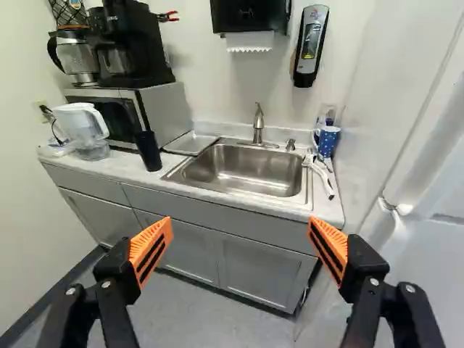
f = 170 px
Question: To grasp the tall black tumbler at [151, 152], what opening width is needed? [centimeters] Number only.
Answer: 7.9

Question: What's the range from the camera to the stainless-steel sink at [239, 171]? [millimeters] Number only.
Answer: 1128

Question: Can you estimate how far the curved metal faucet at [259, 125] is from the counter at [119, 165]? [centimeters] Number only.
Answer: 76.5

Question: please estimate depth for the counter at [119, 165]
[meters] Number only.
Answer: 0.871

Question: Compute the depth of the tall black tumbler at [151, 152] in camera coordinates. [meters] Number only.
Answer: 0.771

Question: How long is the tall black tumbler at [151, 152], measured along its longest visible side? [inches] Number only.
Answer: 7.4

